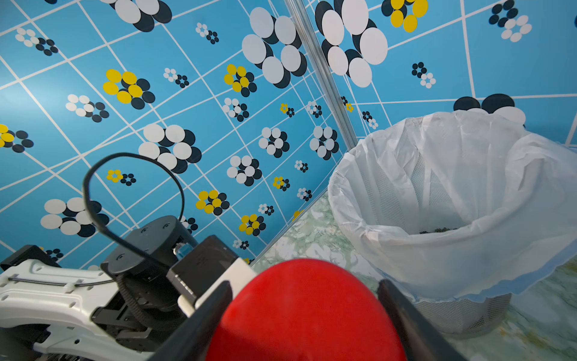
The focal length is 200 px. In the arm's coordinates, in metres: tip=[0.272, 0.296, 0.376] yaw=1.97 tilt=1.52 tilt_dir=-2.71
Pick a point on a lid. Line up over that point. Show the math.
Lid: at (306, 319)
Where the gripper would land: (301, 291)
Offset right in the picture ≈ 0.009 m
Offset up in the picture ≈ -0.020 m
Picture right, in the arm's axes = (cos(yaw), sin(yaw)) = (cos(1.97), sin(1.97)) = (-0.389, 0.921)
Picture up, in the arm's axes = (-sin(yaw), cos(yaw)) = (-0.921, -0.389)
Move = offset right × picture right + offset up × picture up = 0.009 × (-0.389, 0.921) + (-0.020) × (-0.921, -0.389) = (0.015, 0.016) m
New position = tip + move = (0.272, 0.296) + (0.015, 0.016) = (0.287, 0.312) m
Length of the move = √(0.015² + 0.016²) = 0.022 m
Lined up before moving (within 0.02 m)? 0.022 ≥ 0.02, so no
